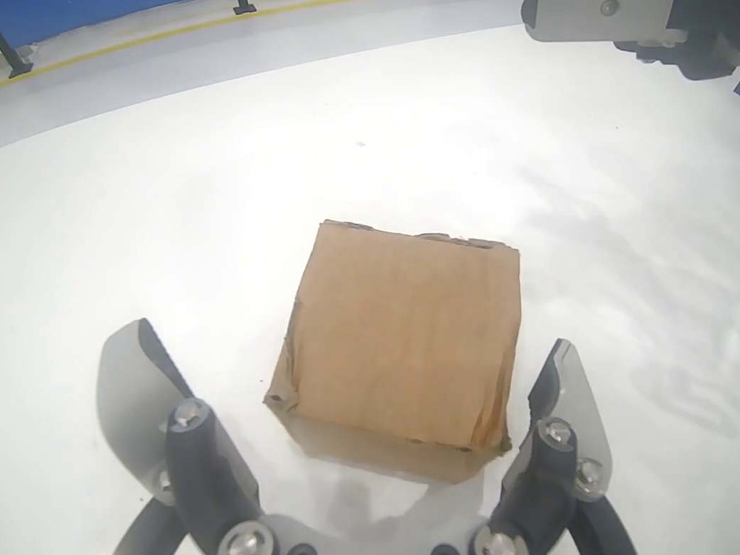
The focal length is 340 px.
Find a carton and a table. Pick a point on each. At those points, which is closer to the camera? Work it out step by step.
Carton: pixel (407, 347), depth: about 10.7 cm
Table: pixel (150, 200), depth: about 27.3 cm
Compare the depths: 10.7 < 27.3
Answer: carton
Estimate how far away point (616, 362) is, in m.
0.199
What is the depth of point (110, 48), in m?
2.043
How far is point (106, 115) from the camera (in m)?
0.343
